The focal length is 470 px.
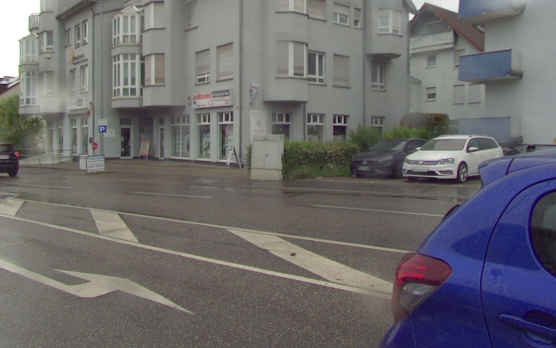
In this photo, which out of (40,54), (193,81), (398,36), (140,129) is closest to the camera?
(193,81)

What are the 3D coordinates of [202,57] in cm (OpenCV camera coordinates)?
(-400, -599, 2429)

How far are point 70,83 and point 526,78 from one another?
26.7 m

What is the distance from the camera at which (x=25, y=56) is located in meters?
32.3

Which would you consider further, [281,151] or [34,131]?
[34,131]

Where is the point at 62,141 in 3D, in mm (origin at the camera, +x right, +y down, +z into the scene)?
(-16961, -2469, 35752)

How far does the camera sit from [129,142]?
3462 centimetres

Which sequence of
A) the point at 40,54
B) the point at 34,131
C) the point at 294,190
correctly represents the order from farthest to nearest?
the point at 34,131 → the point at 40,54 → the point at 294,190

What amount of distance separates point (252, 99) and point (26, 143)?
2620 cm

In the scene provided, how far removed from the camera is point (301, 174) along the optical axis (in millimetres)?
16551

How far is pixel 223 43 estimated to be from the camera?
74.4ft

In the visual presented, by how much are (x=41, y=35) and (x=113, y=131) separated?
10118mm

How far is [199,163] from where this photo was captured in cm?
2472

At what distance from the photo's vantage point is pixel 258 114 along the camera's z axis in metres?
22.3

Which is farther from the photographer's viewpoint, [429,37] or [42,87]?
[429,37]

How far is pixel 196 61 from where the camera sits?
24.7 m

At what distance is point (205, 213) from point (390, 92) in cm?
2222

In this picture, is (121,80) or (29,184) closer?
(29,184)

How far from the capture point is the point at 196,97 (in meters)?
24.4

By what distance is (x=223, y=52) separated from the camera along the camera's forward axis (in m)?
22.8

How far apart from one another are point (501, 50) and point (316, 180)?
965 centimetres

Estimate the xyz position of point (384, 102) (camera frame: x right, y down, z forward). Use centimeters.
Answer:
(638, -425, 2897)

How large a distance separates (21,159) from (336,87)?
53.7ft
